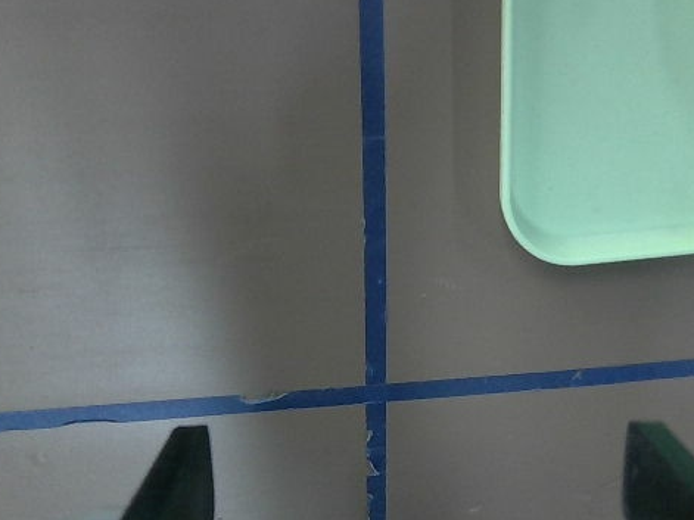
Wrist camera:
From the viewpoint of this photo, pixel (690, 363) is three hundred thirty-six millimetres away.
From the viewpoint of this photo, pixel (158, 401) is three hundred fifteen millimetres away.
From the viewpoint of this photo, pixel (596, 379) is three hundred thirty-four millimetres away.
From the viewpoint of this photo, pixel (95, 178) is two hundred eighty-one millimetres away.
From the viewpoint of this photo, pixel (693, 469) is one hundred eighteen millimetres away.
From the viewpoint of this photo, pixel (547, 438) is three hundred forty-two millimetres away.
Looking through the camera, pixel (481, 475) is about three hundred forty-five millimetres away.
